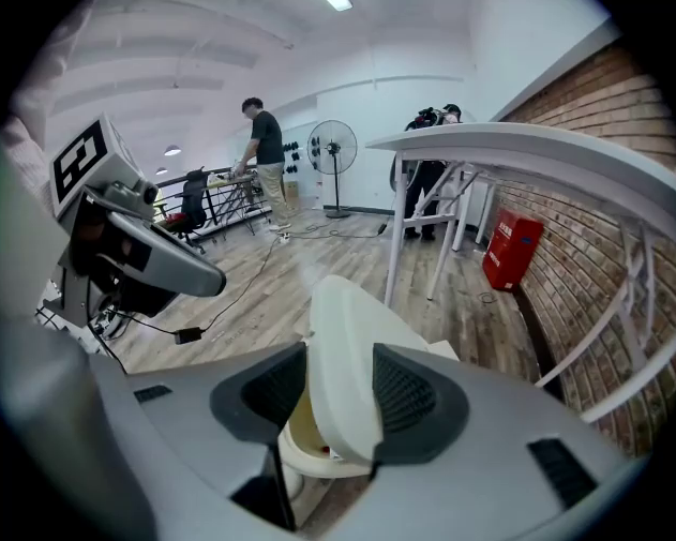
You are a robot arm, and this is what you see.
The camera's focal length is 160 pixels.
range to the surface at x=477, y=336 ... 0.62 meters.
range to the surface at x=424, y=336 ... 0.68 meters.
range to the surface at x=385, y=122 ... 1.75 meters.
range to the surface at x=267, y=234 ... 1.99 meters.
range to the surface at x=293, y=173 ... 4.80 meters.
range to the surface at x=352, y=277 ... 1.12 meters.
